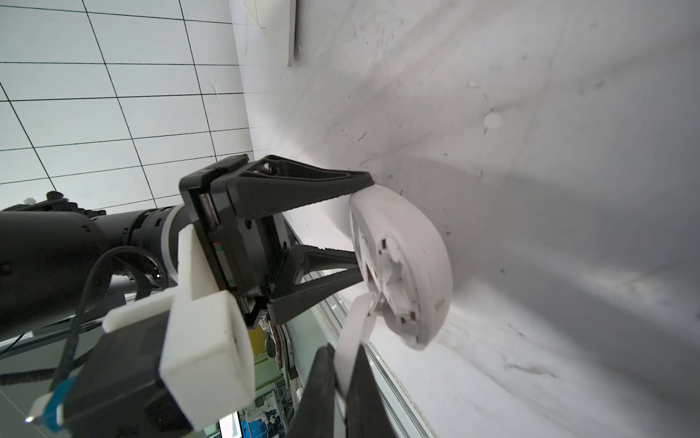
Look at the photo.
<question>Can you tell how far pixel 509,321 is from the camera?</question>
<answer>Estimated at 9.8cm.</answer>
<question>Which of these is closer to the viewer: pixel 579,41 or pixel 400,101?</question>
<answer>I'd say pixel 579,41.</answer>
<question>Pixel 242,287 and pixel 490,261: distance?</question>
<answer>Roughly 12.8cm in a straight line.</answer>
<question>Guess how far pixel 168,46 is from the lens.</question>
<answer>It's about 56.1cm away.</answer>
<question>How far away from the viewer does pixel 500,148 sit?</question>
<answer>8.8cm.</answer>
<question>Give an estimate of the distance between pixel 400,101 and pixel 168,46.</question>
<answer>Around 68.5cm.</answer>
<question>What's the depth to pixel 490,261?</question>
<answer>That's 10.1cm.</answer>
